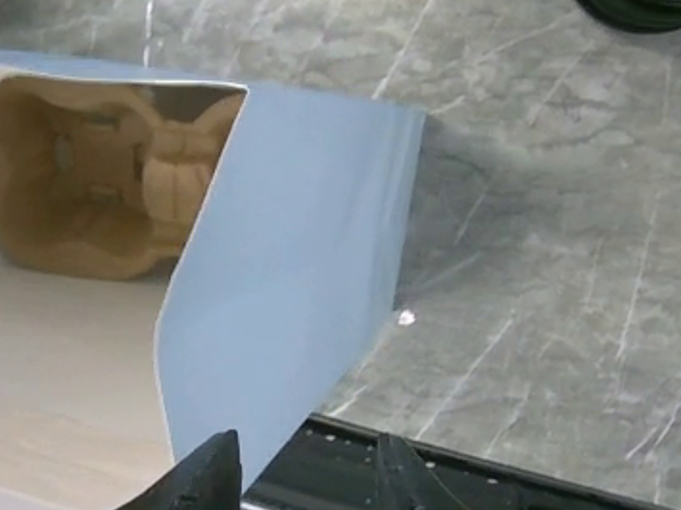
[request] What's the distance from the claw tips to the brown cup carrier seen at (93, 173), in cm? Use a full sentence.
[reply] The distance separating the brown cup carrier seen at (93, 173) from the fingertips is 30.9cm.
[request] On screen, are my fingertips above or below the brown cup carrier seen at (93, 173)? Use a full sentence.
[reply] In the photo, the fingertips are below the brown cup carrier seen at (93, 173).
